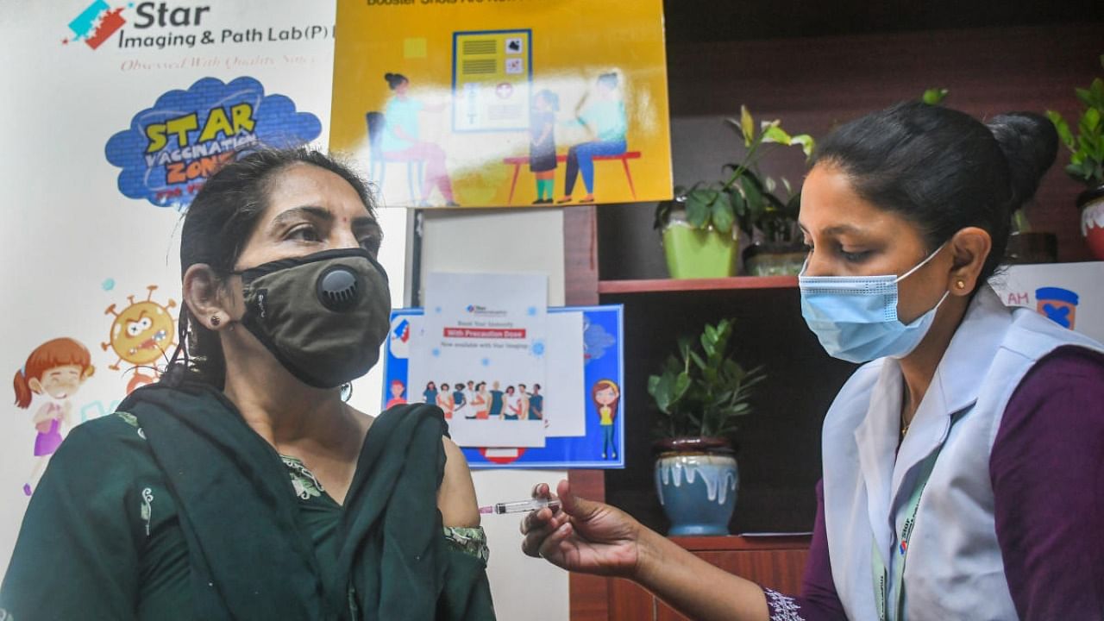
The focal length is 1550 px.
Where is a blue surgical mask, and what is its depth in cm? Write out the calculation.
Pixel: (862, 315)
Edge pixels: (801, 305), (931, 326)
Apparent span = √((931 - 801)² + (326 - 305)²) = 132 px
Actual span ≈ 11.1 cm
Depth = focal length · actual span / apparent span = 1550 · 11.1 / 132 = 130.3 cm
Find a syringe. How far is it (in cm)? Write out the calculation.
Pixel: (521, 506)
Edge pixels: (479, 510), (559, 503)
Apparent span = √((559 - 479)² + (510 - 503)²) = 80 px
Actual span ≈ 7.5 cm
Depth = focal length · actual span / apparent span = 1550 · 7.5 / 80 = 145.3 cm
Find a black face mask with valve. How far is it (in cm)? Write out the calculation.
Pixel: (320, 313)
Edge pixels: (243, 293), (387, 330)
Apparent span = √((387 - 243)² + (330 - 293)²) = 149 px
Actual span ≈ 12.1 cm
Depth = focal length · actual span / apparent span = 1550 · 12.1 / 149 = 125.9 cm
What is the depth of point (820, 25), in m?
1.824
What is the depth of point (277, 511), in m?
1.202
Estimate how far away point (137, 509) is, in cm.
117.8
